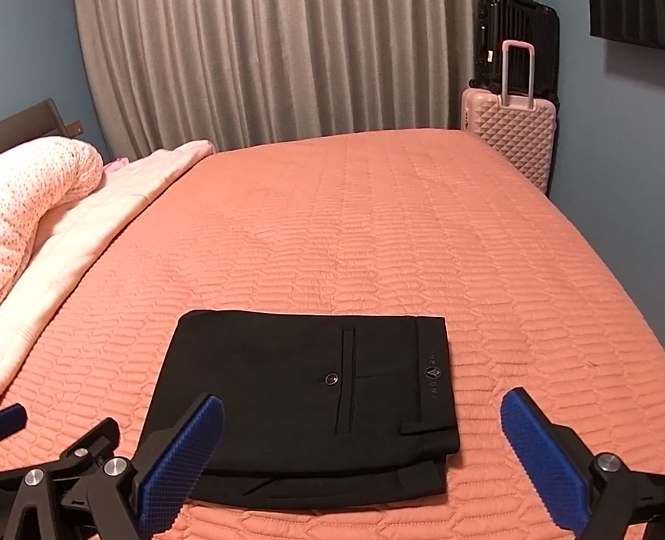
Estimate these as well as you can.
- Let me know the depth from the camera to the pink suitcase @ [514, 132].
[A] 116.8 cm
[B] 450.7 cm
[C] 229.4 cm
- [A]
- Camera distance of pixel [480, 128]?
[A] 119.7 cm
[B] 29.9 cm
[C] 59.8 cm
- [A]
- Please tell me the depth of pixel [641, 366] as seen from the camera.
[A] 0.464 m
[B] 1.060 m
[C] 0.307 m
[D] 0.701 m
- [C]
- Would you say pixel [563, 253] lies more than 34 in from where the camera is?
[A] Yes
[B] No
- [B]
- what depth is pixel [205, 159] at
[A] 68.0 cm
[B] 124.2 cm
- [B]
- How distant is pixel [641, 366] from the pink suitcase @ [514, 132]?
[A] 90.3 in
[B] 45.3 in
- [B]
